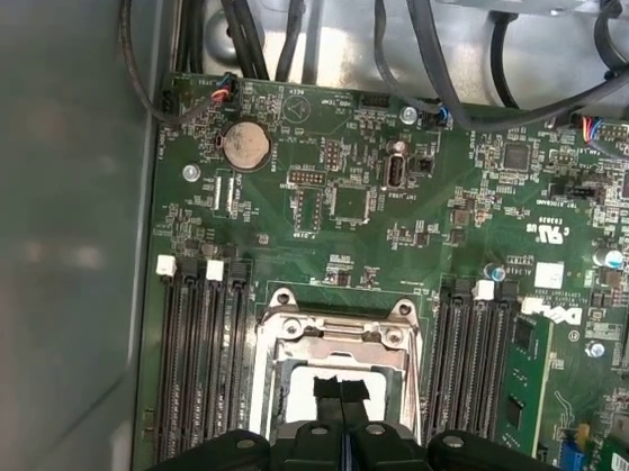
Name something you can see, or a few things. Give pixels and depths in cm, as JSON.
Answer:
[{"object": "cpu", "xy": [293, 400], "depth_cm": 20.0}, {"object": "socket", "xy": [337, 319], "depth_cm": 20.1}]

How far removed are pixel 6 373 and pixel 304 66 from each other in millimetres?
171

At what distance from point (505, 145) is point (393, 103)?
0.183 ft

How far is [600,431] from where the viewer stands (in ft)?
0.700

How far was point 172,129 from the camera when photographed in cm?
19.9

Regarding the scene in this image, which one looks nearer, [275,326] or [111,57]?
[111,57]

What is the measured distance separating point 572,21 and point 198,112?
18.7cm

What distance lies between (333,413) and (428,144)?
127 mm

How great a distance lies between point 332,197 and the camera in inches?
8.00

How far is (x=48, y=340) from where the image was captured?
13.0cm

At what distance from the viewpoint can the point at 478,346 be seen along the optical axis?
206mm

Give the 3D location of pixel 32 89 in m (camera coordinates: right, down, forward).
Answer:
(-0.070, -0.036, 0.108)

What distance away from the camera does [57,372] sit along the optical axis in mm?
138

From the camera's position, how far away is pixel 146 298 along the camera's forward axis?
0.202 meters

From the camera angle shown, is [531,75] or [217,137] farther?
[531,75]

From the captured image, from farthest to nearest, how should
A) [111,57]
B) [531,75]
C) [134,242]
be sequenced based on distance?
[531,75], [134,242], [111,57]

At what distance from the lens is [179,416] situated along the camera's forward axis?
206 mm

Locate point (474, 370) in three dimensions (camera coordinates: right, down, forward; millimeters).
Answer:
(74, 63, 207)
